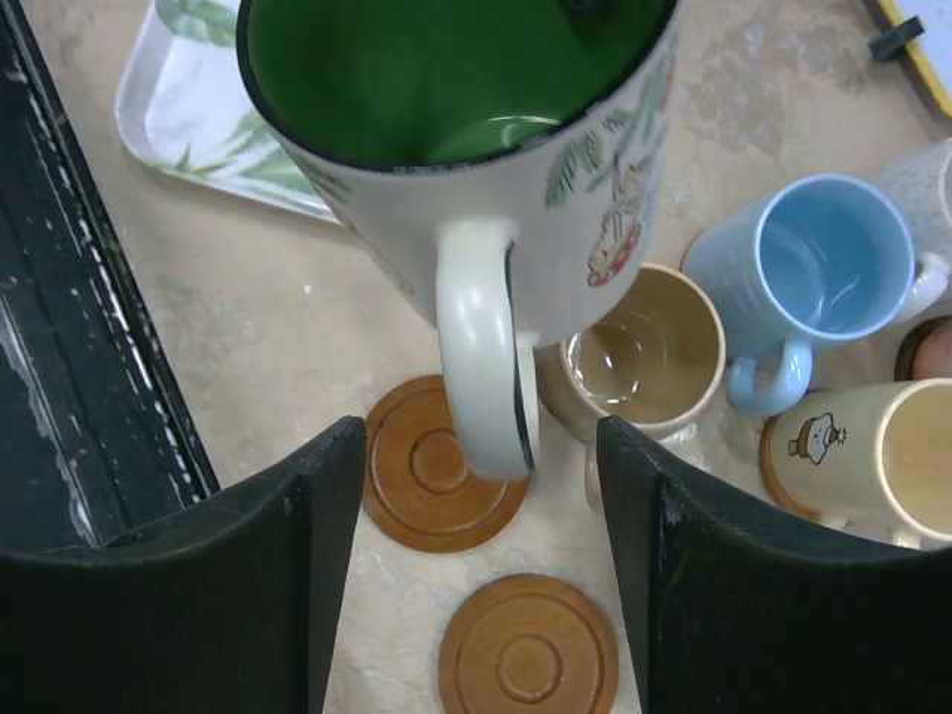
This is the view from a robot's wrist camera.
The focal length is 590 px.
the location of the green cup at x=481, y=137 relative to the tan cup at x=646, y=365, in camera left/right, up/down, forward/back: 10 cm to the left, 9 cm up and 13 cm back
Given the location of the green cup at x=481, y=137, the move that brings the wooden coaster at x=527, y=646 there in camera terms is 3 cm to the left, 26 cm up and 13 cm back.
